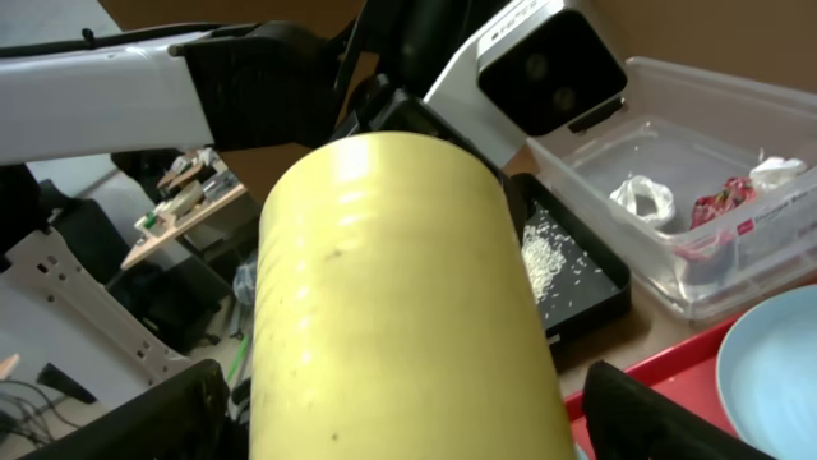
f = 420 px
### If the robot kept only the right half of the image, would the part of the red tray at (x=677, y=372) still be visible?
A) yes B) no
A)

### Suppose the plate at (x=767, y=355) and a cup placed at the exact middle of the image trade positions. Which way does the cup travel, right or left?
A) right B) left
A)

